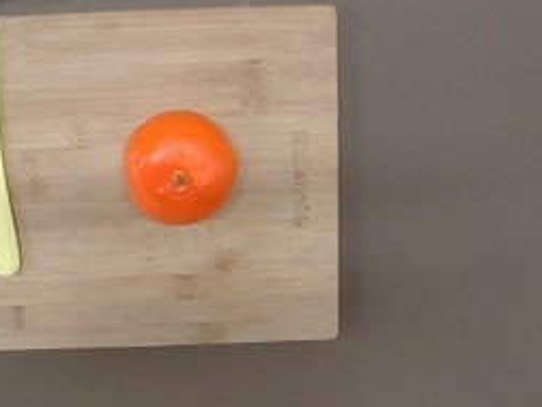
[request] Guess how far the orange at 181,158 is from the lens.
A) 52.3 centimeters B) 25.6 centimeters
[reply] A
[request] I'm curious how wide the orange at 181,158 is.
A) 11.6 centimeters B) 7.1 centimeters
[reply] B
